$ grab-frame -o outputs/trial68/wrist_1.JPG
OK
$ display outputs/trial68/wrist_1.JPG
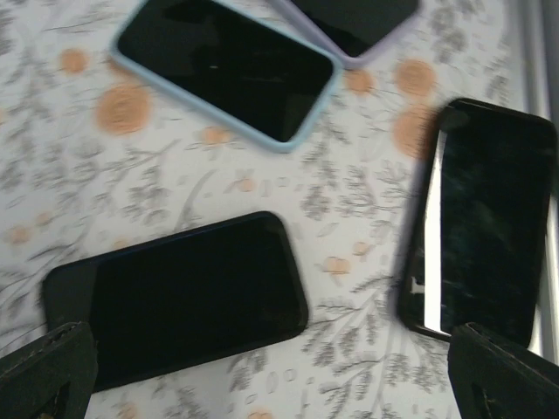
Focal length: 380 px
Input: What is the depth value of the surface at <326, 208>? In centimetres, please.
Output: 24.1 centimetres
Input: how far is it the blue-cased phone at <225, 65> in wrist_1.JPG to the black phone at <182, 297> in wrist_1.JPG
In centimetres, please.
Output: 15.5 centimetres
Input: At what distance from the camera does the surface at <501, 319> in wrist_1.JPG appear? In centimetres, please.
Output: 21.7 centimetres
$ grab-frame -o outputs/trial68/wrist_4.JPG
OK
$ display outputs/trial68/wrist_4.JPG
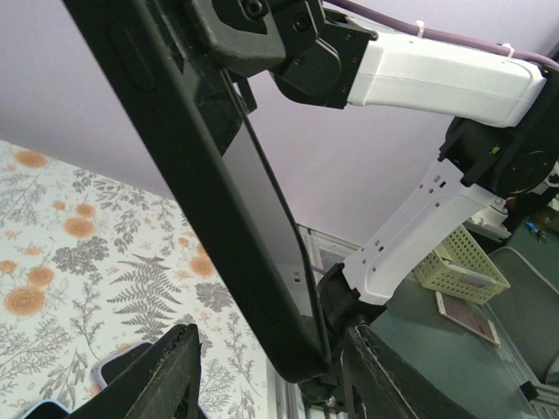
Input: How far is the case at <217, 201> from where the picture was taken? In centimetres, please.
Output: 8.6 centimetres
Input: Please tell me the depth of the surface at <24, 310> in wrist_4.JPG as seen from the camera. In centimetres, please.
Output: 42.5 centimetres
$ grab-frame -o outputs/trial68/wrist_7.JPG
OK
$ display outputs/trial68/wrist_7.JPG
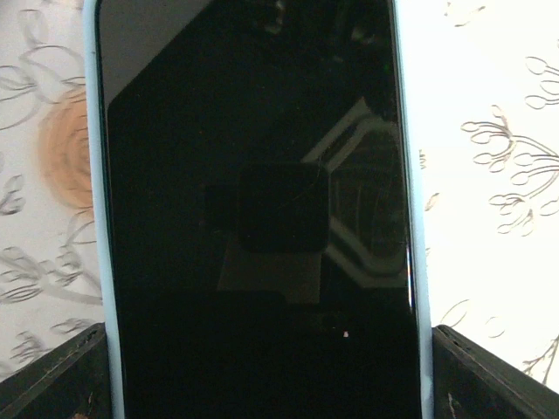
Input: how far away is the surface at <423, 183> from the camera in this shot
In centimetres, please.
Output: 10.2 centimetres
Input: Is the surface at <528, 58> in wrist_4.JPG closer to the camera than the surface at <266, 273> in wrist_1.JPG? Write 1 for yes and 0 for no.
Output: 0
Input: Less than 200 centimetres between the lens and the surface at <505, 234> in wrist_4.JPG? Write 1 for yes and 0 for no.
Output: 1
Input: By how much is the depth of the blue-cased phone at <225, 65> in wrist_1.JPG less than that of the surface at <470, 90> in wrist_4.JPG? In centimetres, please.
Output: 6.6 centimetres
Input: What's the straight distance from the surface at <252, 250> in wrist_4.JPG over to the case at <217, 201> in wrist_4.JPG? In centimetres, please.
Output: 1.5 centimetres
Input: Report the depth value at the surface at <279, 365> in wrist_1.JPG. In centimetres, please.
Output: 22.0 centimetres
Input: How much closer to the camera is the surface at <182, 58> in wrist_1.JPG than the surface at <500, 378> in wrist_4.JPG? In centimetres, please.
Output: 49.7 centimetres
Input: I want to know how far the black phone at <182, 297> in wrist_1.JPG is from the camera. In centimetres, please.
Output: 21.9 centimetres
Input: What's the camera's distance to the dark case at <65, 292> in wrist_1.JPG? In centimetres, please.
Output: 21.7 centimetres
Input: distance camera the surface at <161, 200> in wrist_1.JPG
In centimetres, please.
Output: 24.2 centimetres
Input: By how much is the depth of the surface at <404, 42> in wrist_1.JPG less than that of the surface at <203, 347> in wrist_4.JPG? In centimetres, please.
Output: 23.1 centimetres
